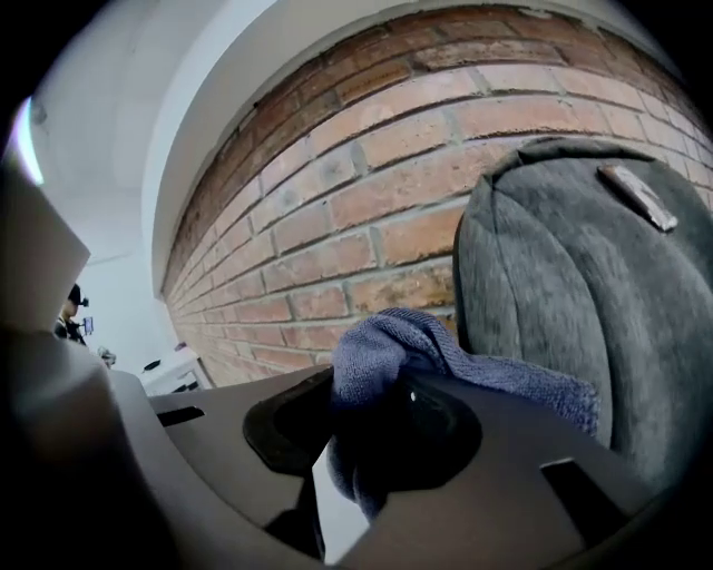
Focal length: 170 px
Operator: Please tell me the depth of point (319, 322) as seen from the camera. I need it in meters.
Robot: 0.270 m.
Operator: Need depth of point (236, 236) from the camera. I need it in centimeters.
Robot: 32.0 cm.
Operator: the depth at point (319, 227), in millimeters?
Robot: 229 mm.
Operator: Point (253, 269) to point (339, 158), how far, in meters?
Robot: 0.272 m.
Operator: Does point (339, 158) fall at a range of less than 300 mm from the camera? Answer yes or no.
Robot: Yes.
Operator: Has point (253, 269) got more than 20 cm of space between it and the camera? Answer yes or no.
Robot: Yes.
